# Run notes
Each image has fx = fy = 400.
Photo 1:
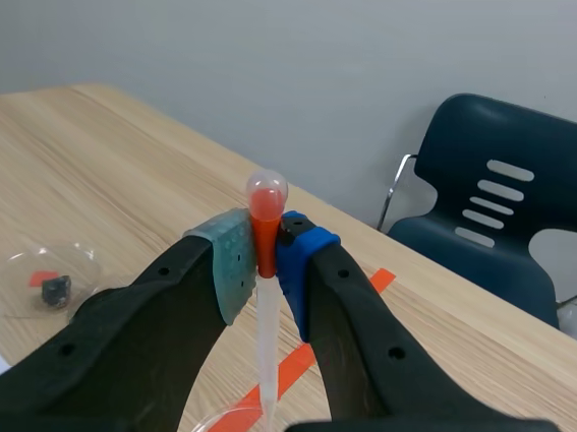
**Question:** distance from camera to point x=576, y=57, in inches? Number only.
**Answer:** 32.1

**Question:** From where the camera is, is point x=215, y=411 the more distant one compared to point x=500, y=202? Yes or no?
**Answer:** No

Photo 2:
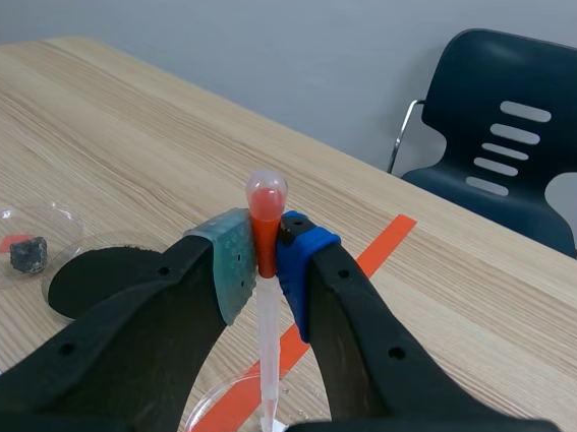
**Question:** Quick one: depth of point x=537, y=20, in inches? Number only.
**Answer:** 31.2

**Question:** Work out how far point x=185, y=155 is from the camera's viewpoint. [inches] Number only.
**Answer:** 17.6

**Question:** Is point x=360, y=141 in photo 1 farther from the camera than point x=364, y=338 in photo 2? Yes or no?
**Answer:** Yes

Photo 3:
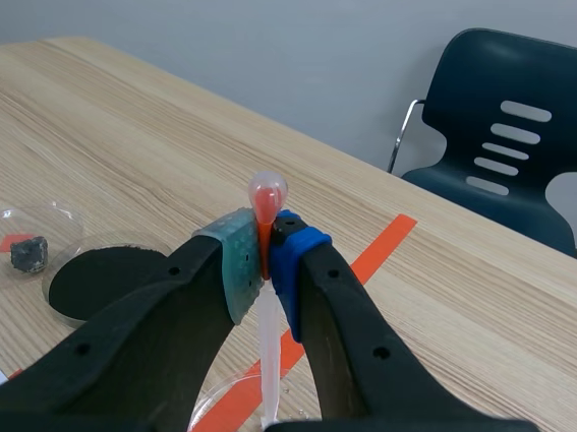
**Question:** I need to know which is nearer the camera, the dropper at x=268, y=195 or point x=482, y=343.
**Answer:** dropper at x=268, y=195

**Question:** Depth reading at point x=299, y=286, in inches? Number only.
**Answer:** 4.1

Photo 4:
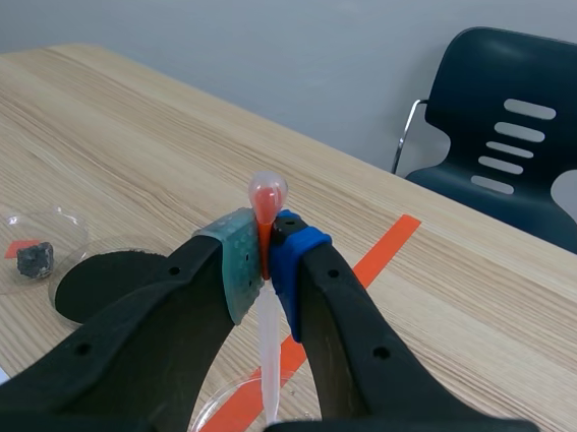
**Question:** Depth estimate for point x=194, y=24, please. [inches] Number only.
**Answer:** 36.4

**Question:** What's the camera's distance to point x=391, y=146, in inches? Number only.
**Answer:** 40.2

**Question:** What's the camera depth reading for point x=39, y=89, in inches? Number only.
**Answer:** 21.8

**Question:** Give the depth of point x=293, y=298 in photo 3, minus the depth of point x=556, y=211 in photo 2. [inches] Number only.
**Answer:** -34.0

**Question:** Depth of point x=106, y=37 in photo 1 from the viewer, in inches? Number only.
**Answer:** 38.7

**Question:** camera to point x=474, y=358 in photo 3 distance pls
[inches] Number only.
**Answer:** 11.0

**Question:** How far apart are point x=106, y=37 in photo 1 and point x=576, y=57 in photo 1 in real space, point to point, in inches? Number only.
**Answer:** 42.4

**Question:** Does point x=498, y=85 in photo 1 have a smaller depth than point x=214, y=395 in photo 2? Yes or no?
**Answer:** No

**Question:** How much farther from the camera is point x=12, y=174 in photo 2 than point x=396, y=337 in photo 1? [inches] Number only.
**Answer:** 12.5

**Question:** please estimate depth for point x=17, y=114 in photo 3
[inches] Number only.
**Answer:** 18.8

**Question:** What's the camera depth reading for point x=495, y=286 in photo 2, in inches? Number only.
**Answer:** 13.3

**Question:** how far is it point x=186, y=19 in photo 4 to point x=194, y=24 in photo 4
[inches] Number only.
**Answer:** 0.8

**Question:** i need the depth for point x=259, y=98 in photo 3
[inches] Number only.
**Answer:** 40.2

